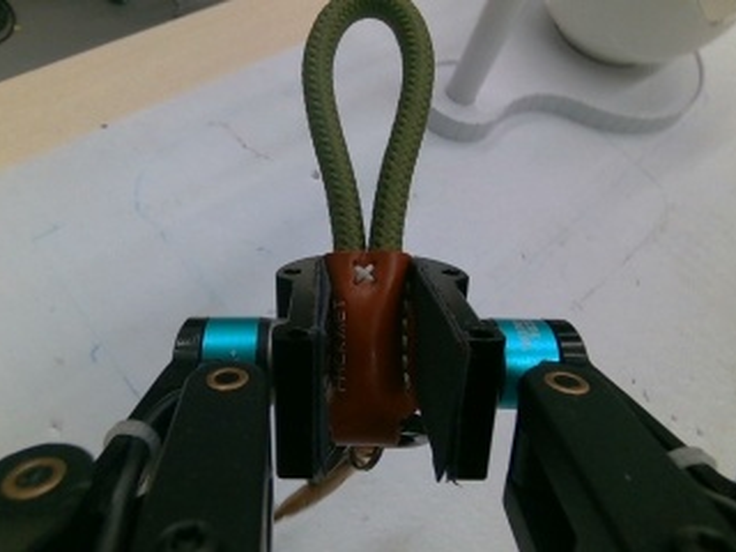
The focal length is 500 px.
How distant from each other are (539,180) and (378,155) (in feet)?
0.343

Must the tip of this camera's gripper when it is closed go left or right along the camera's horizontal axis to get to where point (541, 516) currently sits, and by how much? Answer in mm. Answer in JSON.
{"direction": "right", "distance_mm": 24}

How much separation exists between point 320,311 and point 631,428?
4.7 cm

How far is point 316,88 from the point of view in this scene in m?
0.097

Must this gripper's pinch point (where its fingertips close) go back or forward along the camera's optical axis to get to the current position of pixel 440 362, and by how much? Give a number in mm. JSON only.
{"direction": "back", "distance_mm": 29}

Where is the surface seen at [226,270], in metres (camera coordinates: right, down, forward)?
(-0.070, -0.003, 0.242)

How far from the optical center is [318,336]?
77mm

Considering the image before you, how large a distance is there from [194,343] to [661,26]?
1.174 feet

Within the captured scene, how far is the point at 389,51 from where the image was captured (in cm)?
34.9

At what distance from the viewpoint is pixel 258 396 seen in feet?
0.212

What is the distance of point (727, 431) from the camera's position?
0.271 metres

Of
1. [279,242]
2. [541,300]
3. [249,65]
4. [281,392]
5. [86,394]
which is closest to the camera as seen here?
[281,392]

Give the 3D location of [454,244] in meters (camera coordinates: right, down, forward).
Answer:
(0.047, -0.017, 0.284)

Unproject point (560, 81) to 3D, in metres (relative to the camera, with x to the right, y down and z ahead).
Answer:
(0.131, -0.133, 0.355)

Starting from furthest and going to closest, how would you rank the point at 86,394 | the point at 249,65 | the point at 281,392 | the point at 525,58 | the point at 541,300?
the point at 525,58, the point at 249,65, the point at 541,300, the point at 86,394, the point at 281,392

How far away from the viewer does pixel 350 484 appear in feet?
0.693

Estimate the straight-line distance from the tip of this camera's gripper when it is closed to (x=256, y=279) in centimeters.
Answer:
14.2

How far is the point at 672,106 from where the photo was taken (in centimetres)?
37.3

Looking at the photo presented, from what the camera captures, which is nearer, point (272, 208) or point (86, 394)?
point (86, 394)

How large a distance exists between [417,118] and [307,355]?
0.170ft

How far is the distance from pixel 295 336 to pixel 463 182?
251 millimetres

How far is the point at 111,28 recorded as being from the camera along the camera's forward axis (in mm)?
1163

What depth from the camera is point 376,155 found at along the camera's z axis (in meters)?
0.301

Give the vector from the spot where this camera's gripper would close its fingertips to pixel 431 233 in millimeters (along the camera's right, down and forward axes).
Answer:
(35, -30, 171)

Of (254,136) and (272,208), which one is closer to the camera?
(272,208)

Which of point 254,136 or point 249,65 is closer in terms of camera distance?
point 254,136

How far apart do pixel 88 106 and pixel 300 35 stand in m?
0.157
